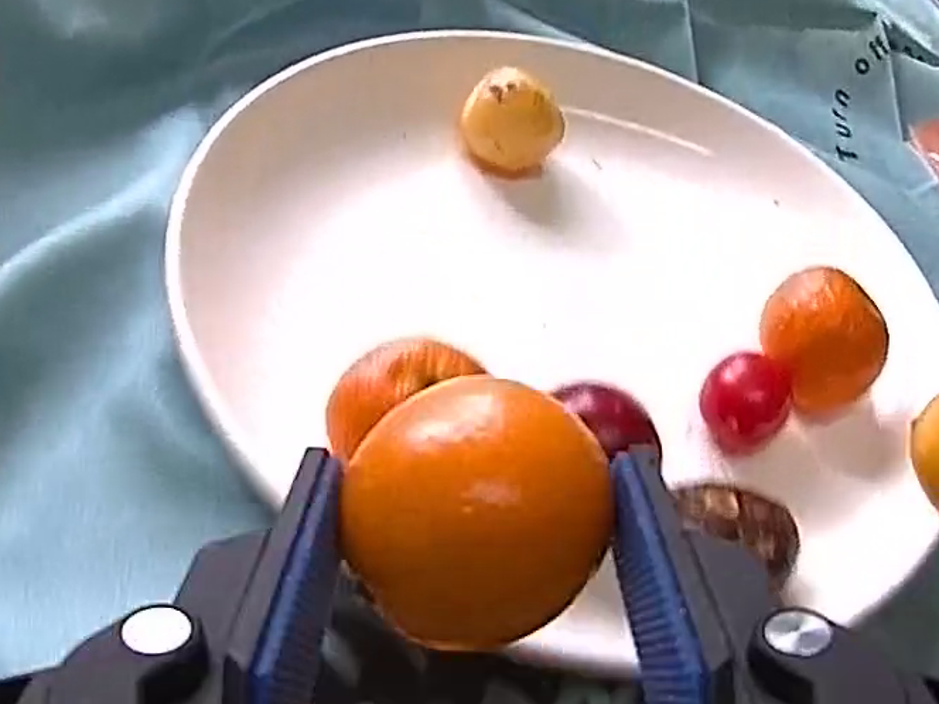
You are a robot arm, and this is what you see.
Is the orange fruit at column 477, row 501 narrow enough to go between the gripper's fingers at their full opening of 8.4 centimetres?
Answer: Yes.
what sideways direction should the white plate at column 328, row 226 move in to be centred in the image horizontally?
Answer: right
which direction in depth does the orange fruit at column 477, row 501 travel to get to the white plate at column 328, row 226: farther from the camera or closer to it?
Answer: farther
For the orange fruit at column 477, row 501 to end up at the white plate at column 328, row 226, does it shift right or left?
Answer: left
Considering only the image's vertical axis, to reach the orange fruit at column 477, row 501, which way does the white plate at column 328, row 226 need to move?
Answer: down
